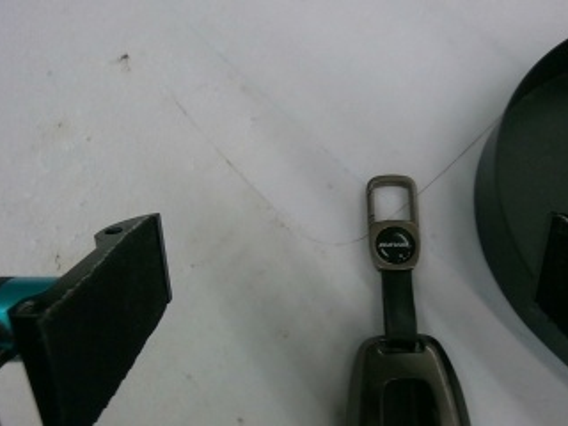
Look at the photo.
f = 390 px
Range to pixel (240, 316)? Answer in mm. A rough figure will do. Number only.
160
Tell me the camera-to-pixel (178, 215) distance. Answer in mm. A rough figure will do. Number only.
181
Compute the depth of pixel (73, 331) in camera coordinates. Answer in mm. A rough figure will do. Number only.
63
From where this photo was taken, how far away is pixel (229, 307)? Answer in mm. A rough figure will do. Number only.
162
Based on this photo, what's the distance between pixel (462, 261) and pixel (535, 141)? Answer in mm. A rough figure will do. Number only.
66
